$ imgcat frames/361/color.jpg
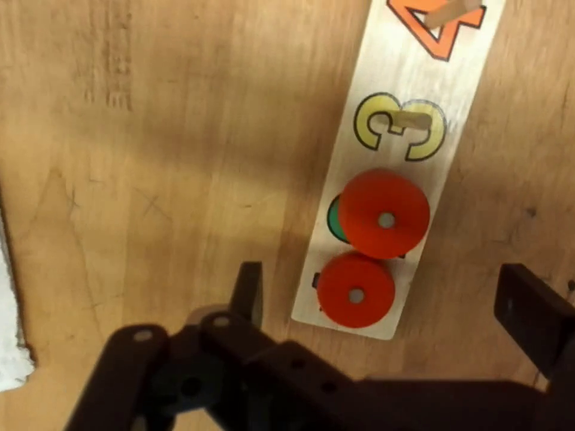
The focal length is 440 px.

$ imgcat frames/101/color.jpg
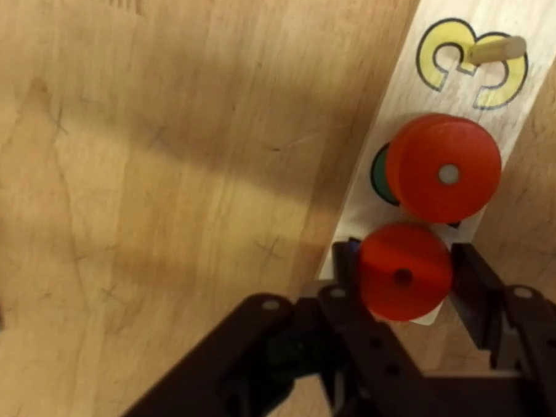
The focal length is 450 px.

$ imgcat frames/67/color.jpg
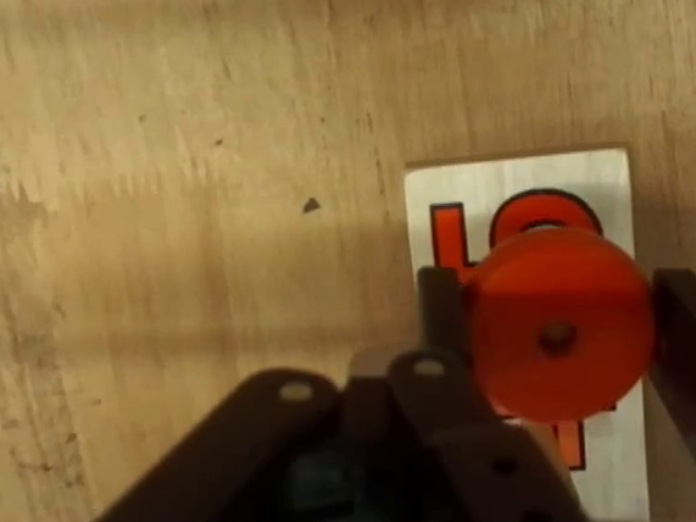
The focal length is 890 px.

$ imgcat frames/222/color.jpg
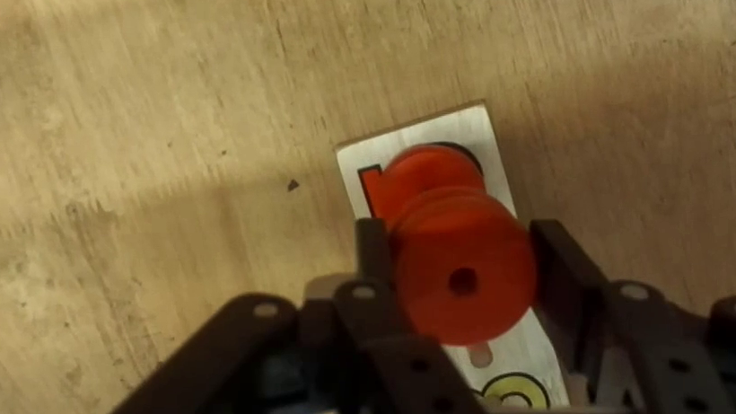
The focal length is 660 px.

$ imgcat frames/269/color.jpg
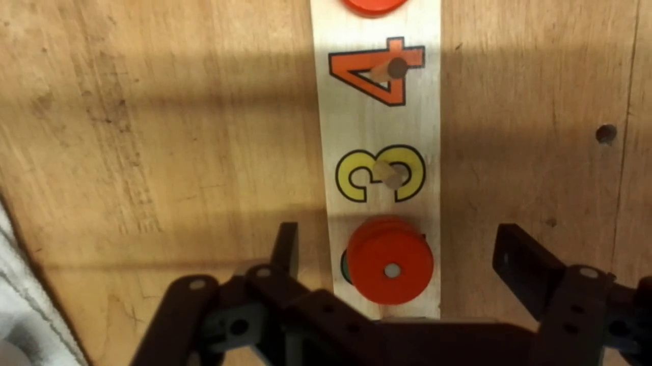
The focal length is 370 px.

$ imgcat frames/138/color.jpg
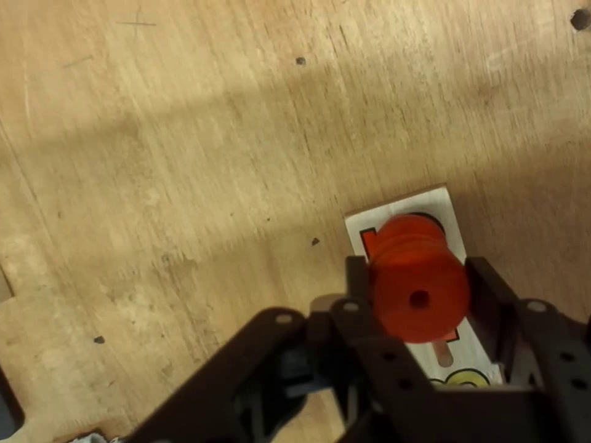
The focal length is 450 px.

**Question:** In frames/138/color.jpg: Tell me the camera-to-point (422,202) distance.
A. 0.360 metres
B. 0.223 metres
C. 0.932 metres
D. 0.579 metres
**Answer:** B

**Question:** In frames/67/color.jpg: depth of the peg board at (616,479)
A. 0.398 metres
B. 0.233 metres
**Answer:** B

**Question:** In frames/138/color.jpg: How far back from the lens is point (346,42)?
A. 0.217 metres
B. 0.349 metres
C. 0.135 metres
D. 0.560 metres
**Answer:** A

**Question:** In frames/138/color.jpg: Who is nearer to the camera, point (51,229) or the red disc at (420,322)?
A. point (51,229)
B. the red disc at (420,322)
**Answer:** B

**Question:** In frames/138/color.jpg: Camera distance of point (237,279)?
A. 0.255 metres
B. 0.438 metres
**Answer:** A

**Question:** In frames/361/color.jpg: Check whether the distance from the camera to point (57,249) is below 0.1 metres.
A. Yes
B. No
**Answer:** B

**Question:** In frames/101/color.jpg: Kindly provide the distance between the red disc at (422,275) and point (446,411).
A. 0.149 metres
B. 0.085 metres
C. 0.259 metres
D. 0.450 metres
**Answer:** B

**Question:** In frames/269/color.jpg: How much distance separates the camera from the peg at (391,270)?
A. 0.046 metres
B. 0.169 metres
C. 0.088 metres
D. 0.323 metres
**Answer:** B

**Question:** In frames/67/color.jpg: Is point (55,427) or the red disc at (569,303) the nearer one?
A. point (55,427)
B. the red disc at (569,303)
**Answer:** B

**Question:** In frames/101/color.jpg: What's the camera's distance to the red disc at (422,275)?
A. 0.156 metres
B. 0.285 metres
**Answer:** A

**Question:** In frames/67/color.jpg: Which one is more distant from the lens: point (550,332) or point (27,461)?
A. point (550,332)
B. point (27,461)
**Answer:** B

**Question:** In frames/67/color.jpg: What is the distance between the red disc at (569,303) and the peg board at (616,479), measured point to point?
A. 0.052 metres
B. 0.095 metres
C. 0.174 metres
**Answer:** B

